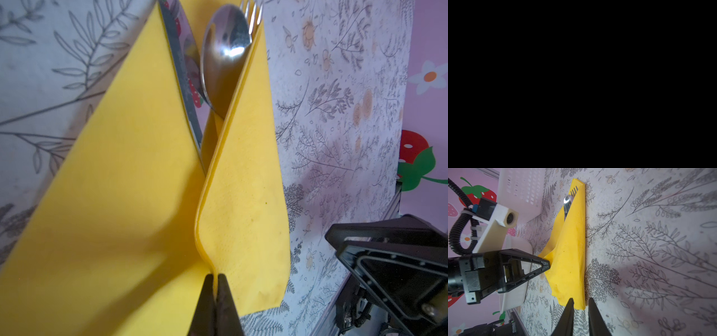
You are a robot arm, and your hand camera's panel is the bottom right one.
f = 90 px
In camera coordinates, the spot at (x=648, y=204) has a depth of 9 cm.
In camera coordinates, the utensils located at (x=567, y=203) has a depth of 17 cm.
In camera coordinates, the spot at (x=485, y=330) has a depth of 32 cm.
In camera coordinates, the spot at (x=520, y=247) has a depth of 29 cm.
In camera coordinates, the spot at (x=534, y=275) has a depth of 17 cm.
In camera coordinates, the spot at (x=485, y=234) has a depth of 15 cm.
